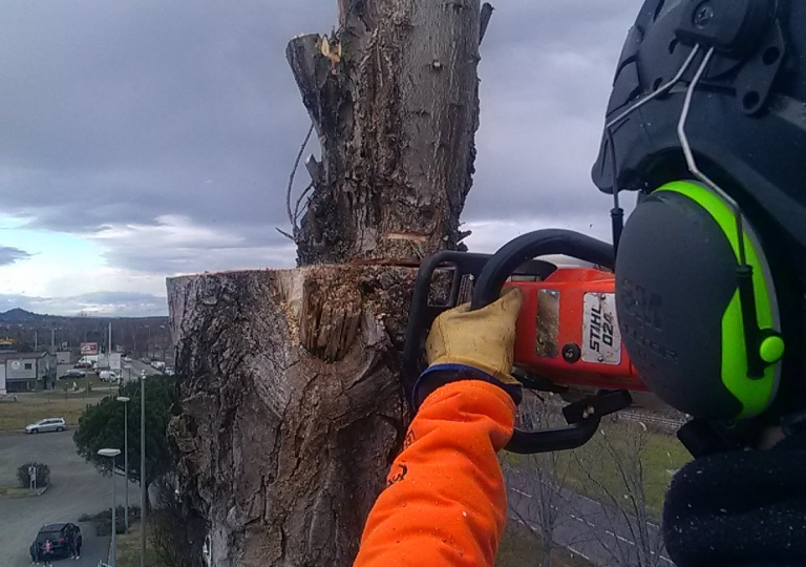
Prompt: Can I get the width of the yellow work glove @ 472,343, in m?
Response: 0.112 meters.

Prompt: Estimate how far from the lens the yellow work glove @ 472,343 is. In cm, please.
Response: 69.4 centimeters.

